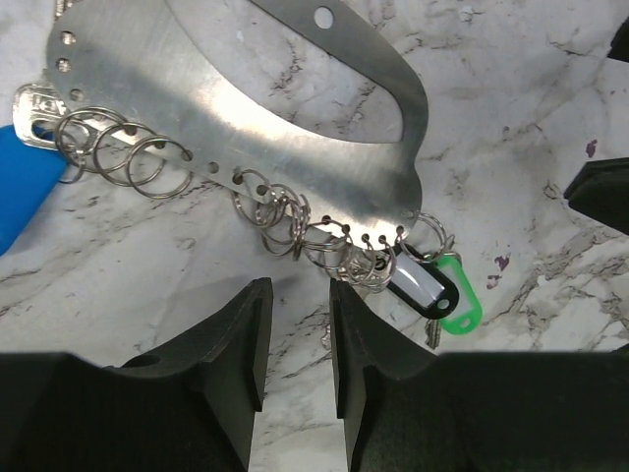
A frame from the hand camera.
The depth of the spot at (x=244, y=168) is 14.9 cm.
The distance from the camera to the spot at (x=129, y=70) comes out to 13.1 cm.
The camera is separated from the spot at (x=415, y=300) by 18.5 cm.
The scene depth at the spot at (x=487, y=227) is 19.6 cm.
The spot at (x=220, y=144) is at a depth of 14.5 cm.
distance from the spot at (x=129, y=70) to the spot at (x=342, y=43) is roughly 8.0 cm
